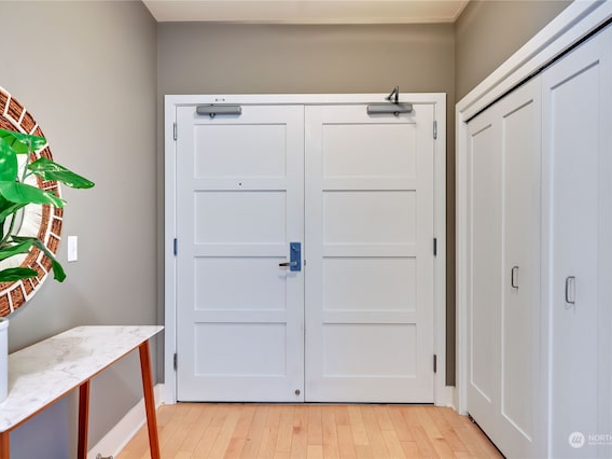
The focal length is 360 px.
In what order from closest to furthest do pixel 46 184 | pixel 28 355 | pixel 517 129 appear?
pixel 28 355, pixel 46 184, pixel 517 129

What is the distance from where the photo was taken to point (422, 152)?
2.49 metres

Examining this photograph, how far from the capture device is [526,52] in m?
1.64

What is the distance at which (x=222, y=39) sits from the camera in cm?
250

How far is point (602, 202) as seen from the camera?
126cm

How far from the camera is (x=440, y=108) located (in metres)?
2.47

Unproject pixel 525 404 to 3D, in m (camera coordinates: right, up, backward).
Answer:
(1.05, -0.84, -1.73)

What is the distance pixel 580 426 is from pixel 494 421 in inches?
27.9

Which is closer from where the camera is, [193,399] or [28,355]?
[28,355]

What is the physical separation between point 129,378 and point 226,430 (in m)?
0.66

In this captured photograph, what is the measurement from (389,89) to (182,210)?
1.67 meters

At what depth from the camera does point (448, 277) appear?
2489mm

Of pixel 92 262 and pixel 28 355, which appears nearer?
pixel 28 355

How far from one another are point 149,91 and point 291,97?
3.13 ft

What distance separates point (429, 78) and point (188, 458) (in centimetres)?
276

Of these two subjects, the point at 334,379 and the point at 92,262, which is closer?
the point at 92,262

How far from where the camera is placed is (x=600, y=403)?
127cm

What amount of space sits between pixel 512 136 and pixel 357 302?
1.38 meters

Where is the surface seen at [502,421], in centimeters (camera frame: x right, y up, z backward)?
(105, -102, -193)

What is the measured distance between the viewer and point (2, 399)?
86 centimetres

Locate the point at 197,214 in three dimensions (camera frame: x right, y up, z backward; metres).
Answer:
(-0.76, 0.10, -2.52)

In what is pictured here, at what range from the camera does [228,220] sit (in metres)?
2.52

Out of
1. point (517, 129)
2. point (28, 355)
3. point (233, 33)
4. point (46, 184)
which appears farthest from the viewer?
point (233, 33)
